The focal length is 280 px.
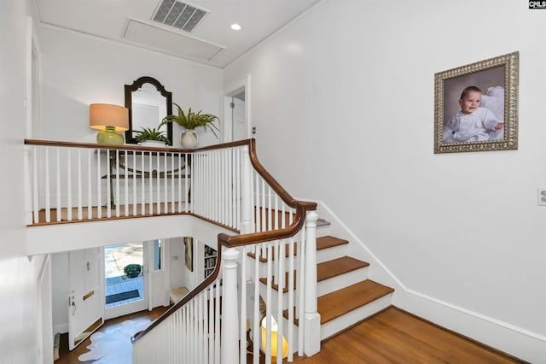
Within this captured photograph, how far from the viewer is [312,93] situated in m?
3.44

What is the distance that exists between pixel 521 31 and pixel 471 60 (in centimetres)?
30

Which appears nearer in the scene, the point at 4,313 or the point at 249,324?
the point at 4,313

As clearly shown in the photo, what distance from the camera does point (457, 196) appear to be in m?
2.15

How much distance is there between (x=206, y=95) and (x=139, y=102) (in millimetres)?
1169

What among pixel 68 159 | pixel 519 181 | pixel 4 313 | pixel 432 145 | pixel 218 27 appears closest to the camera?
pixel 4 313

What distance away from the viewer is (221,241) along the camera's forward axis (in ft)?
4.87

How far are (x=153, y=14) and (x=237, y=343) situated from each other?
391 centimetres

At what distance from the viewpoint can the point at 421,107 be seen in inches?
93.4

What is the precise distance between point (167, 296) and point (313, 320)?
5.45 meters

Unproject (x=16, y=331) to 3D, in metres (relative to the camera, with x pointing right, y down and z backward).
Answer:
(-1.75, 1.02, -1.90)

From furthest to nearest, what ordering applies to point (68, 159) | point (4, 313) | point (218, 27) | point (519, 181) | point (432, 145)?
point (218, 27), point (68, 159), point (432, 145), point (519, 181), point (4, 313)

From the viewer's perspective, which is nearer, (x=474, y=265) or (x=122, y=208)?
(x=474, y=265)

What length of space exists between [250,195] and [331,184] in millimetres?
1074

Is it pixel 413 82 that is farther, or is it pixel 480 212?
pixel 413 82

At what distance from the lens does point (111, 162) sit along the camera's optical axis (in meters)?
4.02

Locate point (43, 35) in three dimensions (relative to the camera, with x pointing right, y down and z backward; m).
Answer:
(-3.13, -2.00, -3.81)

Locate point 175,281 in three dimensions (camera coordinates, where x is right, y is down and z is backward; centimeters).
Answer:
(-225, 229, -641)

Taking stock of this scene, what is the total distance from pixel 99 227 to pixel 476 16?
4002mm

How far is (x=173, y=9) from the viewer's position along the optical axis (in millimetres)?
3479

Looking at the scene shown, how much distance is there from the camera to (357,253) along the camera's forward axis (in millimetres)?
2885

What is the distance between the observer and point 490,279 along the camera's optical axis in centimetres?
200

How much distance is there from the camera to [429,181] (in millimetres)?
2322
